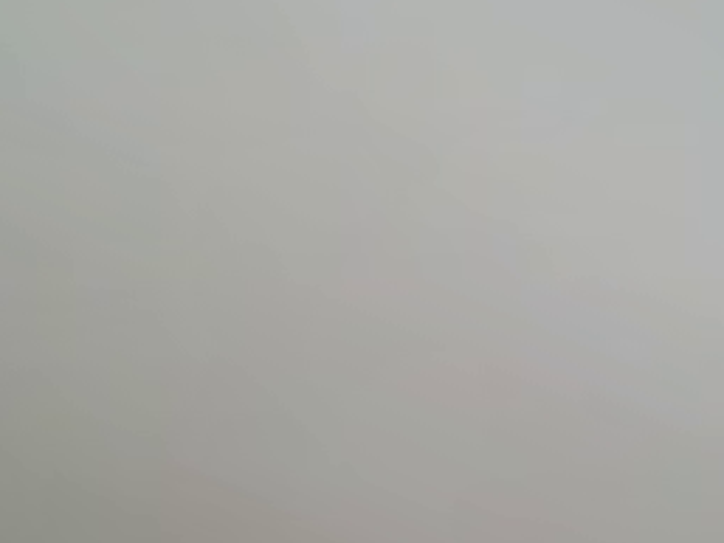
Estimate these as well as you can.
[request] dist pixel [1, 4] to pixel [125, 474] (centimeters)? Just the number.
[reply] 14.6
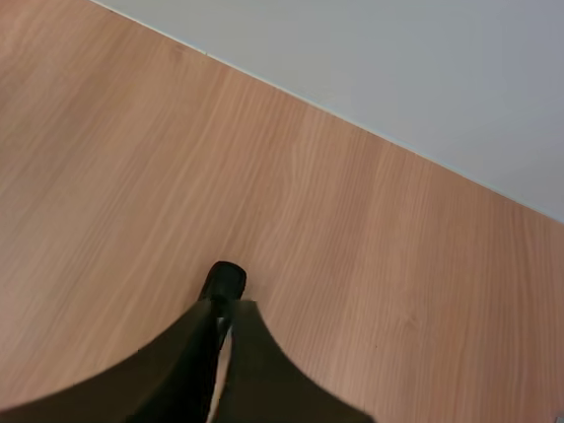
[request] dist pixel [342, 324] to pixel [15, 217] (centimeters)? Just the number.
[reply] 25.1
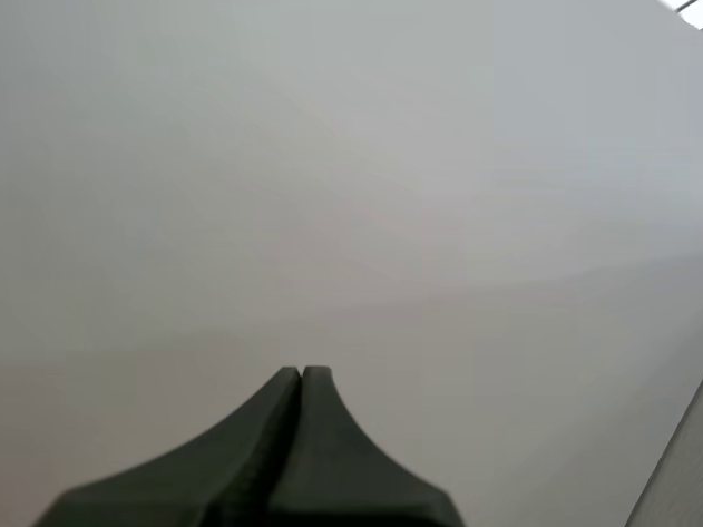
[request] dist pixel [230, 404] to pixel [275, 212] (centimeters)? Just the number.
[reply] 19.4
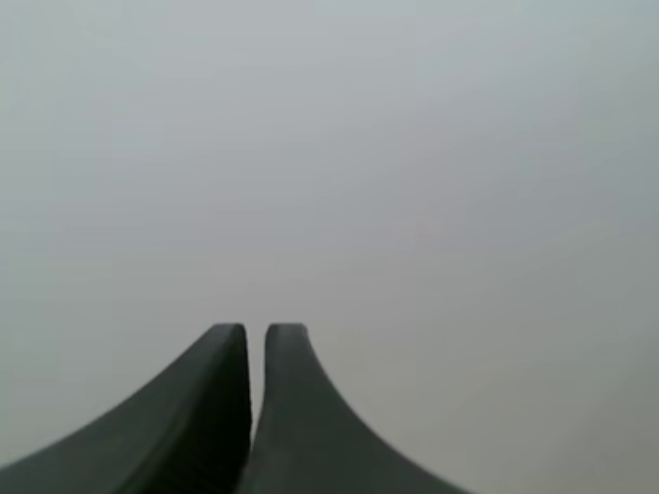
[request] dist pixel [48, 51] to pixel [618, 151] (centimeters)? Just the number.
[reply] 42.6
